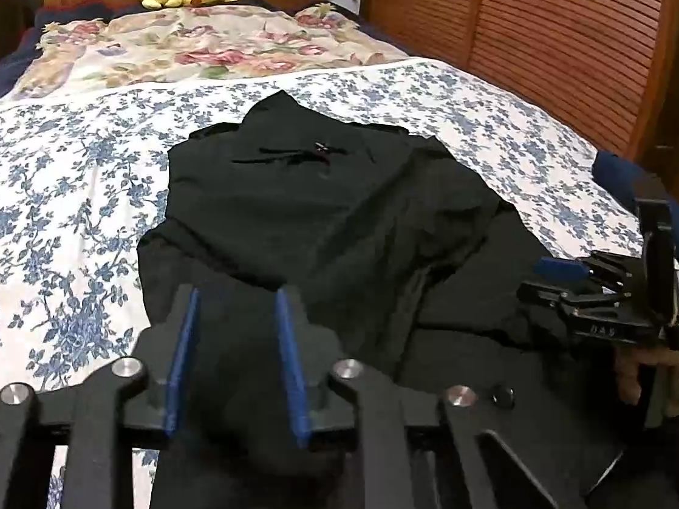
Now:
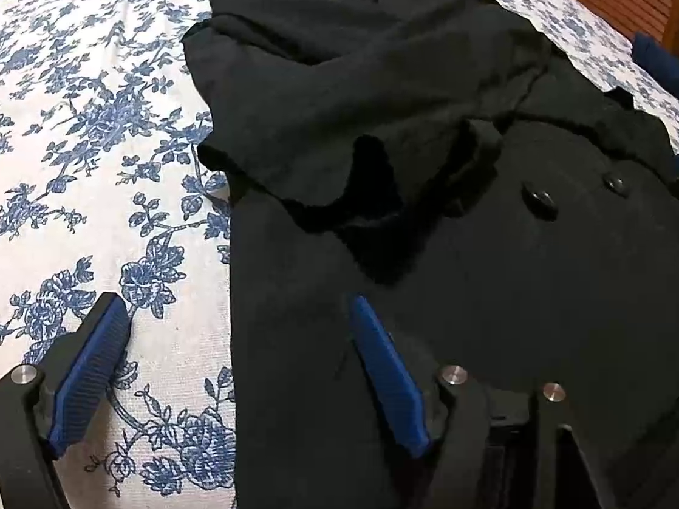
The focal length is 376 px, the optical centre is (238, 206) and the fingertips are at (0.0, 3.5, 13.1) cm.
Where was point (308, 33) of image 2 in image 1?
[249, 244]
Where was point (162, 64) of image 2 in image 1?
[120, 271]
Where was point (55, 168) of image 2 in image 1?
[38, 379]
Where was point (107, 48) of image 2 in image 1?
[75, 235]
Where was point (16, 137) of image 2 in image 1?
[2, 329]
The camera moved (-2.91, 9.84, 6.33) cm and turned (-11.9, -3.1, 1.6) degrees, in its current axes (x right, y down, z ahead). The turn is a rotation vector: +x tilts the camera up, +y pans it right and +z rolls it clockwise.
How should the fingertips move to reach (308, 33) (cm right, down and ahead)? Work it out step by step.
Match in image 1: (249, 244)
Lens distortion: too large to triangulate
Depth ≈ 27.3 cm
Right of the camera ≈ 5.6 cm
Down from the camera ≈ -13.8 cm
Offset = (right, down, depth) − fingertips = (5.6, -13.8, 27.3) − (0.0, 3.5, 13.1) = (5.6, -17.3, 14.2) cm
Is that point where the fingertips would close? no
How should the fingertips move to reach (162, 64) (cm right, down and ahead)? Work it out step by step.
Match in image 1: (120, 271)
Lens distortion: too large to triangulate
Depth ≈ 26.4 cm
Right of the camera ≈ -5.7 cm
Down from the camera ≈ -10.7 cm
Offset = (right, down, depth) − fingertips = (-5.7, -10.7, 26.4) − (0.0, 3.5, 13.1) = (-5.7, -14.2, 13.3) cm
Is that point where the fingertips would close? no
